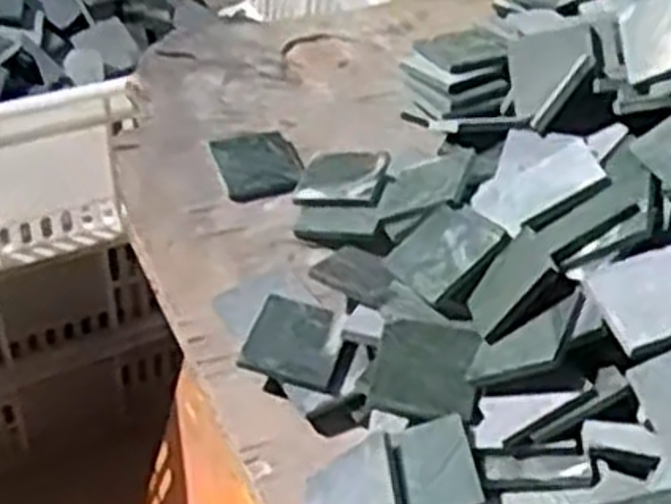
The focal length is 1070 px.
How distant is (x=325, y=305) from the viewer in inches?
23.72

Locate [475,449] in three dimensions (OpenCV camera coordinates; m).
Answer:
(0.065, 0.092, 0.494)

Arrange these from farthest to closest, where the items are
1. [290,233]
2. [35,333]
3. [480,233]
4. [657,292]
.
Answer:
[35,333] > [290,233] > [480,233] > [657,292]

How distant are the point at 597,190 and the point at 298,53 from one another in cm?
28.5

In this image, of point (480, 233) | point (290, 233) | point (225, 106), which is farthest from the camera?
point (225, 106)

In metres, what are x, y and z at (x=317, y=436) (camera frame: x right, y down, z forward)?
(-0.009, 0.092, 0.530)

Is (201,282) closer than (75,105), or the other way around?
(201,282)

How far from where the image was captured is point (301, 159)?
2.194 ft

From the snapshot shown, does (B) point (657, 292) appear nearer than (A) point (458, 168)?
Yes

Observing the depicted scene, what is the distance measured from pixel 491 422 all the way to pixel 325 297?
133mm

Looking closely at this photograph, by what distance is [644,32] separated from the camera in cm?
60.4

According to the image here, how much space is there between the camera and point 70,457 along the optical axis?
1.050 meters

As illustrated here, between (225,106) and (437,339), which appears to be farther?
(225,106)

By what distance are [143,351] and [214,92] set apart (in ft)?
1.245

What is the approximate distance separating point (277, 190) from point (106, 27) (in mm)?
394

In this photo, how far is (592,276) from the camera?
509 mm

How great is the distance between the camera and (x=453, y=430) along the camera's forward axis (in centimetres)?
49.9

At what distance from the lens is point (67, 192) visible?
0.825 metres

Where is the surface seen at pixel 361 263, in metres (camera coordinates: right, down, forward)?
(0.014, 0.007, 0.593)

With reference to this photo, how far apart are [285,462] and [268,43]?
33.5cm

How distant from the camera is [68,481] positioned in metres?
1.038

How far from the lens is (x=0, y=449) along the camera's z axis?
3.316 ft

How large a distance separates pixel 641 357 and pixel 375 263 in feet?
0.554
